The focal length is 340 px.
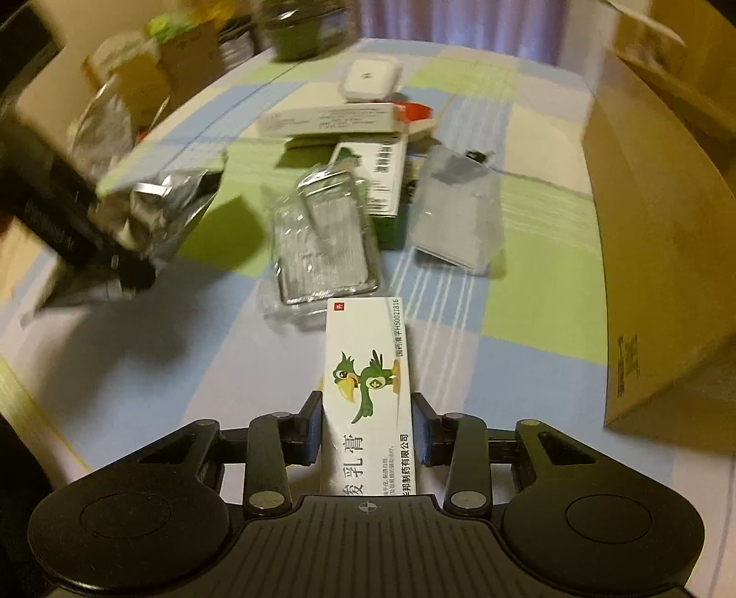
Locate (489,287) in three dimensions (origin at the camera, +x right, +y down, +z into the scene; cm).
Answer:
(7.8, -2.0, 20.9)

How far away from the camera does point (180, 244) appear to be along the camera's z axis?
199 millimetres

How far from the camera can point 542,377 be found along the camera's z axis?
175 mm

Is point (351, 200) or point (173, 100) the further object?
point (173, 100)

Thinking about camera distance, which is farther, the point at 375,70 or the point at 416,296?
the point at 375,70

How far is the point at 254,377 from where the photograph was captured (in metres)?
0.186

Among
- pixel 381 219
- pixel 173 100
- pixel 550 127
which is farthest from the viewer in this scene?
pixel 173 100

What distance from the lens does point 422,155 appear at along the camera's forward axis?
0.289 m

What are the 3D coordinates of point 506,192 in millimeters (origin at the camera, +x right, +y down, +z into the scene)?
(117, -106, 258)

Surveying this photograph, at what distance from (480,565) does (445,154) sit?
0.280 m

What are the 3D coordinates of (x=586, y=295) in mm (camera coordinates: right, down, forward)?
(150, -16, 201)

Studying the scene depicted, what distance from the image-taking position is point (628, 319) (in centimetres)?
15.6

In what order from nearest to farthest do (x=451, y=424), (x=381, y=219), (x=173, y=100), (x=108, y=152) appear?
(x=451, y=424), (x=381, y=219), (x=108, y=152), (x=173, y=100)

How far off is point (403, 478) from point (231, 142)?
379 mm

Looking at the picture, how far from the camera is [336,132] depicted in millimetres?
252

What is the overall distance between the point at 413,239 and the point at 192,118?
41.2cm

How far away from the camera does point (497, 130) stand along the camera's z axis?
0.314 metres

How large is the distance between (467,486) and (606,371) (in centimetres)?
16.6

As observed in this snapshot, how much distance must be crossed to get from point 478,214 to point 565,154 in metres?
0.165

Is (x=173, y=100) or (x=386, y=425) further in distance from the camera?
(x=173, y=100)

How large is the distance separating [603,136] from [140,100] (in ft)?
4.326

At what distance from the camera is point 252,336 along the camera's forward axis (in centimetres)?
20.0

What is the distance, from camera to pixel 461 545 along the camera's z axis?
0.046 metres
